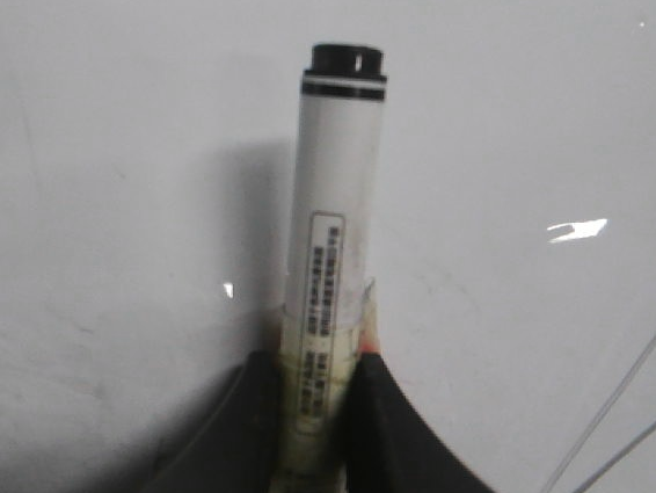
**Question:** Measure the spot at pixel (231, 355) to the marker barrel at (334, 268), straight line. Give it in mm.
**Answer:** roughly 41 millimetres

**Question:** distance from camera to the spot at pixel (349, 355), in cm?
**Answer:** roughly 10.8 centimetres

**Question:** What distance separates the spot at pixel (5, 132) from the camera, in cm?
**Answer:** roughly 10.9 centimetres

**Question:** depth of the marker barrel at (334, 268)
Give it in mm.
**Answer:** roughly 101 millimetres

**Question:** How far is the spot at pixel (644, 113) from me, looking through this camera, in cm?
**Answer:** roughly 16.5 centimetres

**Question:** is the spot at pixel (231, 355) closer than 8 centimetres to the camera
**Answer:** no

